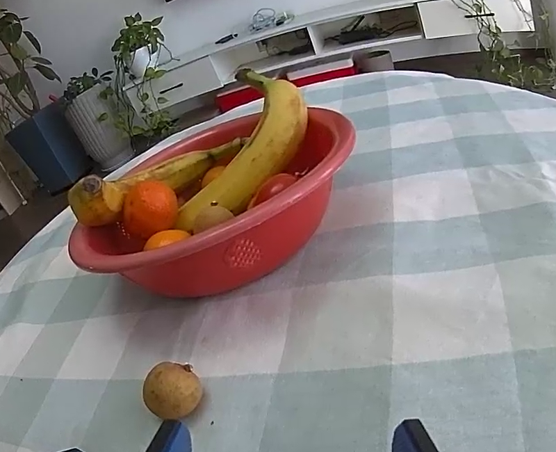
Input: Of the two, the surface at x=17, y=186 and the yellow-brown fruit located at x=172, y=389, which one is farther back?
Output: surface at x=17, y=186
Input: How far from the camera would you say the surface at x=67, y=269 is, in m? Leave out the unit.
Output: 0.356
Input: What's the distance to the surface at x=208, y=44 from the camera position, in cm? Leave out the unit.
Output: 216.6
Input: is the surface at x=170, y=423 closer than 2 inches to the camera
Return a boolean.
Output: False
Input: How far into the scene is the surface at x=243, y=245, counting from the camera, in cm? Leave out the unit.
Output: 21.3
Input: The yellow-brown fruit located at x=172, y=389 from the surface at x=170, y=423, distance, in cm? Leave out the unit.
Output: 7.5
